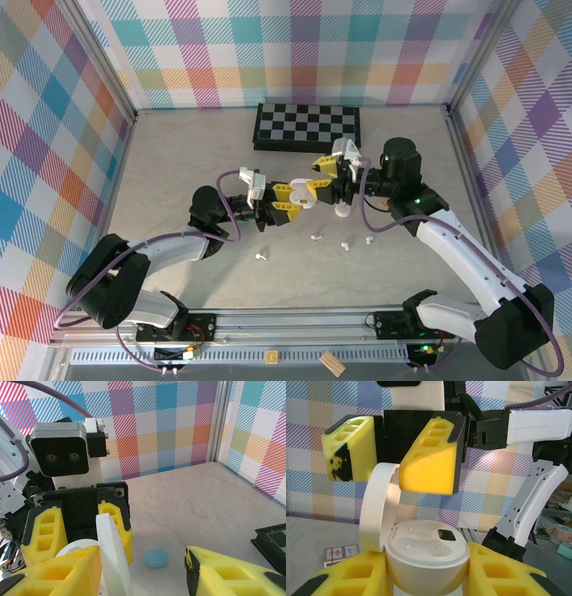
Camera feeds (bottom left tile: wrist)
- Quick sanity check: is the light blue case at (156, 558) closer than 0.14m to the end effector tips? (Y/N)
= N.
